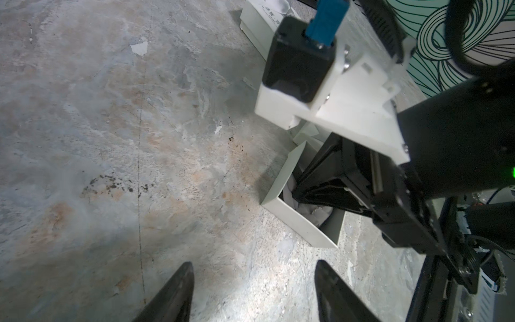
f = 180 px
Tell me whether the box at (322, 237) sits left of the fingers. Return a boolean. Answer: False
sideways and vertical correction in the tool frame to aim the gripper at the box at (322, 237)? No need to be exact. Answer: 6 centimetres right / 4 centimetres down.
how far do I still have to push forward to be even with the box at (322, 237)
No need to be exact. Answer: About 6 centimetres.
